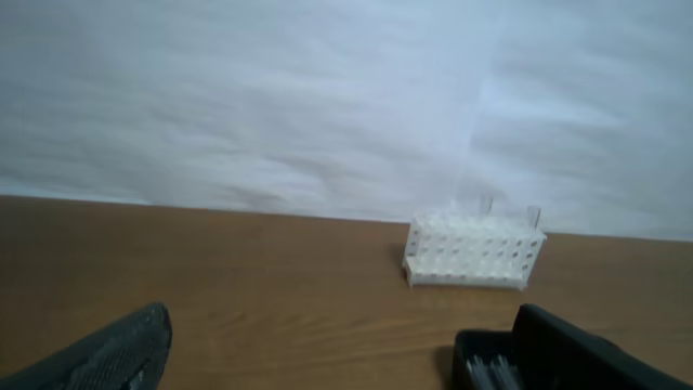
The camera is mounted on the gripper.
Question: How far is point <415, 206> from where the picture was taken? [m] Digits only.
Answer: 0.668

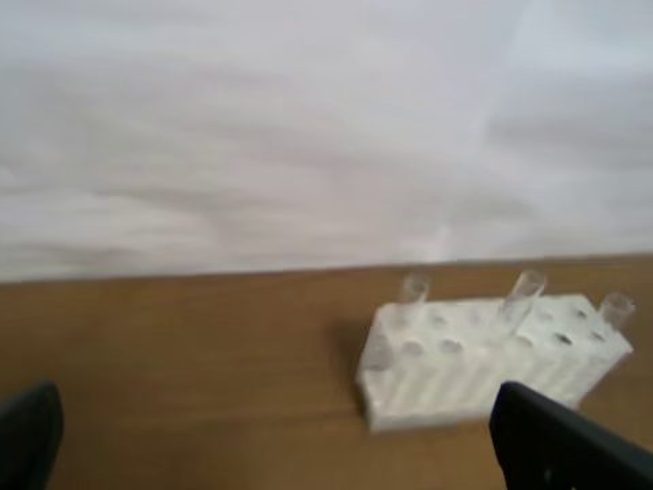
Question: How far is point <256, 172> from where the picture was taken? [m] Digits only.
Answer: 0.408

